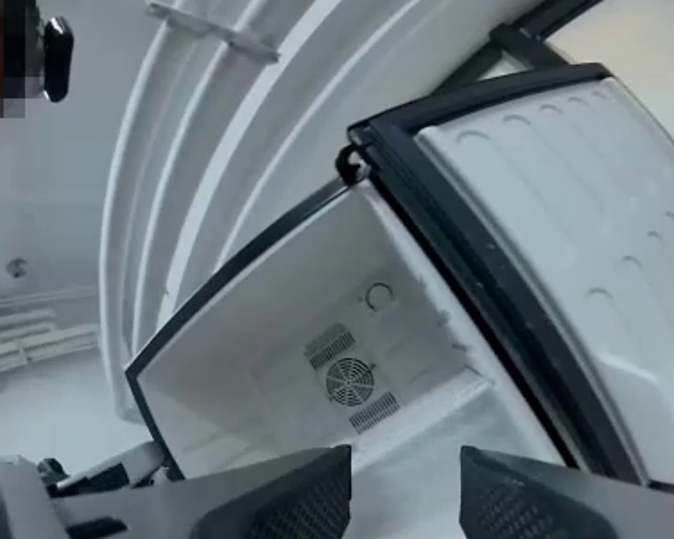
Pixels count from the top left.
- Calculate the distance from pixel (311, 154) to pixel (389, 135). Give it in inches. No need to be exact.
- 34 in.
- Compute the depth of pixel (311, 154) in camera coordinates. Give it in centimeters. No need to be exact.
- 100 cm.
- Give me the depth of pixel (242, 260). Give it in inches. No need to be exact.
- 12 in.
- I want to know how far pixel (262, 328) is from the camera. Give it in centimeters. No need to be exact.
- 41 cm.
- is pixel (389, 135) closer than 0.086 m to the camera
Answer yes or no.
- No.
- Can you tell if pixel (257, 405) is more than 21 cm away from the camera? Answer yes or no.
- Yes.
